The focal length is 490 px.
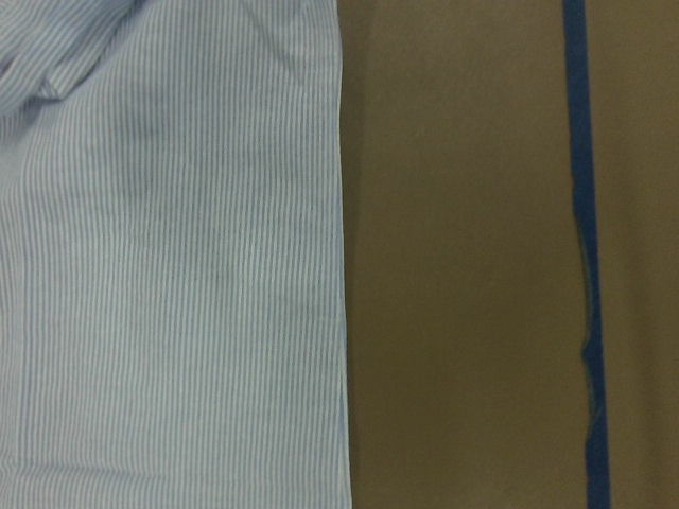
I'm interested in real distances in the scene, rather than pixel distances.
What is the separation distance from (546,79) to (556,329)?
0.370ft

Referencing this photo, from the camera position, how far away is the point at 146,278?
227 millimetres

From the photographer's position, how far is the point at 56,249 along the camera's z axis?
22.8cm

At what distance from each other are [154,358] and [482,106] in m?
0.19

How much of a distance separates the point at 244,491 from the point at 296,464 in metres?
0.03

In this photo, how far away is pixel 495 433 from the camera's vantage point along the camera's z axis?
0.717 feet

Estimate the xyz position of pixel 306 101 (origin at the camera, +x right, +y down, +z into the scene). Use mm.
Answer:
(-16, -70, 227)

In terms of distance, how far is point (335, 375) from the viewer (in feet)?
0.73

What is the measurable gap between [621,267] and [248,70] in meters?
0.19

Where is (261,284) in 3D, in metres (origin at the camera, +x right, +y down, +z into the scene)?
(-0.036, 0.015, 0.225)

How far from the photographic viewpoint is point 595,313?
217 millimetres

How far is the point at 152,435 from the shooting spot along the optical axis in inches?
8.93

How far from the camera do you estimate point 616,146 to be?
8.60 inches

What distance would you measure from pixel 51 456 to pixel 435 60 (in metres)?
0.26

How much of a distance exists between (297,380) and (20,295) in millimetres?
136

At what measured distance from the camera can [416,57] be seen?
22.8 cm

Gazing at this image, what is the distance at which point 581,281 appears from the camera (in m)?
0.22

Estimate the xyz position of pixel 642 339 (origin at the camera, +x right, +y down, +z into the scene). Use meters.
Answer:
(0.132, 0.038, 0.215)
